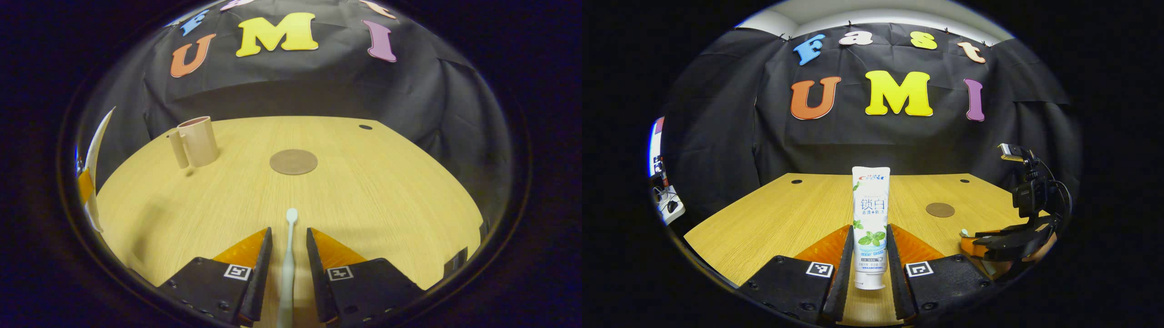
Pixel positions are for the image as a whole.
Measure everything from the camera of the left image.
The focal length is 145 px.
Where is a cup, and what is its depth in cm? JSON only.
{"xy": [199, 140], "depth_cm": 26.5}
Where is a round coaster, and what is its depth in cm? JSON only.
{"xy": [293, 162], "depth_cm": 30.1}
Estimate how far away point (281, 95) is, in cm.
56.5
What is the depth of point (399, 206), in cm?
18.3
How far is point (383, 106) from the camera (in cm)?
54.4
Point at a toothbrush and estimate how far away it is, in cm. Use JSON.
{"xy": [288, 255], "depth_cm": 12.8}
